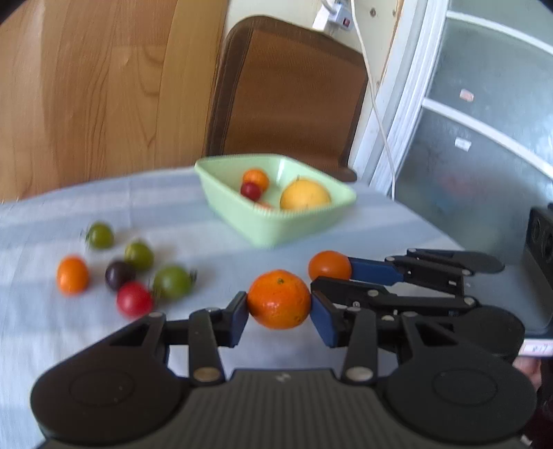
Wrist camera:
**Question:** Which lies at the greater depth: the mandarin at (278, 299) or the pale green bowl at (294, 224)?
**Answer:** pale green bowl

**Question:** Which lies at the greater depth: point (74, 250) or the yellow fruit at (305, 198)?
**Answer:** yellow fruit at (305, 198)

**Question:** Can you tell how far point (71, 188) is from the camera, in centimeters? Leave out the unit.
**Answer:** 30.6

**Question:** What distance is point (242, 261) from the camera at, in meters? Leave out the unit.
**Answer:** 0.253

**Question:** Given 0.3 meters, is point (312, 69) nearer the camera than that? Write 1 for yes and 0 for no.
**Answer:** 0

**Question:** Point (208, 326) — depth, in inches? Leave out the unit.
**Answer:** 3.4

